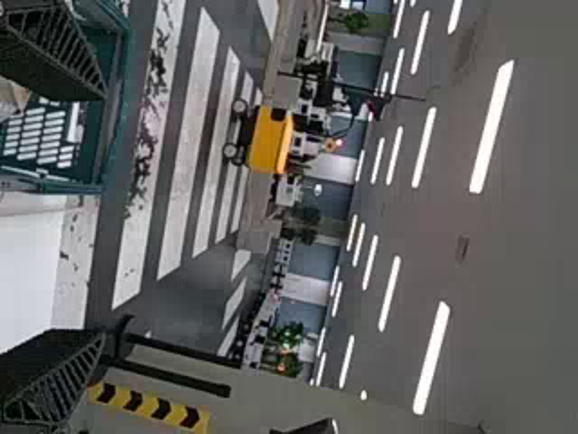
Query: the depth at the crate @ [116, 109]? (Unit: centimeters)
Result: It's 44.9 centimeters away.
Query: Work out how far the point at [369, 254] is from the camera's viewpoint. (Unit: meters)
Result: I'd say 9.254 meters.
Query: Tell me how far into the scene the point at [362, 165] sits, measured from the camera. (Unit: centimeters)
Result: It's 1441.5 centimeters away.
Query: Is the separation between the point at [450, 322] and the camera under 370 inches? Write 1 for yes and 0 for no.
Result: 1
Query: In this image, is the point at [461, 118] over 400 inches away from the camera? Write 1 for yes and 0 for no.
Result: 0
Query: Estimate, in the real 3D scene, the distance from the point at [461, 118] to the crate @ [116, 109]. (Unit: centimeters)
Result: The distance is about 516.6 centimeters.
